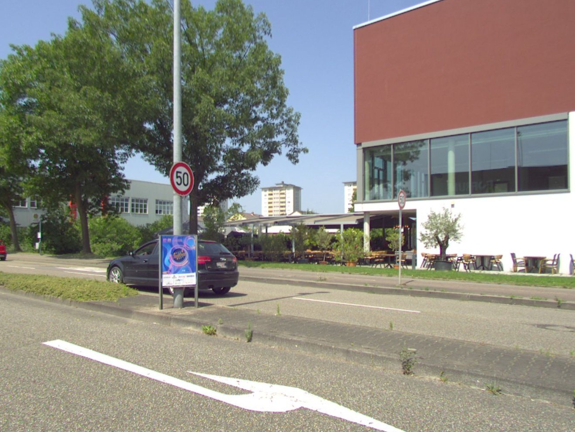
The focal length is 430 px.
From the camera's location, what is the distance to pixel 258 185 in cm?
2595

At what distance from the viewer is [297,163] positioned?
2393cm

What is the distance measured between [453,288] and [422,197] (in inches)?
476

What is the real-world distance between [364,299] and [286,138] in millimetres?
12888

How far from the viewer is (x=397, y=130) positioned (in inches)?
1020

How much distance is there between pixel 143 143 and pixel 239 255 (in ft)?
52.5

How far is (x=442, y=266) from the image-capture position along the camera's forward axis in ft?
66.7

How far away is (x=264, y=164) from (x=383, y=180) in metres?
13.6

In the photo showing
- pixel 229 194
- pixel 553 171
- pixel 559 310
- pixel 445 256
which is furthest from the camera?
pixel 553 171

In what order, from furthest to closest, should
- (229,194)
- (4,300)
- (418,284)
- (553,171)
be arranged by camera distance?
(553,171) → (229,194) → (418,284) → (4,300)

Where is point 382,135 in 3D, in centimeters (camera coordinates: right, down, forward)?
(549, -457, 2637)

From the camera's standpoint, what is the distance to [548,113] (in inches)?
862

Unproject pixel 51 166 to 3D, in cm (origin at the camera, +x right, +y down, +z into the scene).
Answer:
(-1810, -373, 3158)

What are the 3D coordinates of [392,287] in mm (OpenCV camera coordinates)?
(3253, 2182, 14034)

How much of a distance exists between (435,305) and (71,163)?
24067mm

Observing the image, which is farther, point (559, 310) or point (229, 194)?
point (229, 194)

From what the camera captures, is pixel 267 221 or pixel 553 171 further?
pixel 553 171

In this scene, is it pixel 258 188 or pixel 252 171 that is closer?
pixel 252 171

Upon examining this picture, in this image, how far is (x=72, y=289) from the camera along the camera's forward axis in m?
8.69

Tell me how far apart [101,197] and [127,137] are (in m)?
11.9

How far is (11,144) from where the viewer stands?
25.1 metres

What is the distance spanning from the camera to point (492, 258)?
75.0 ft

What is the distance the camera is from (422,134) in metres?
25.1
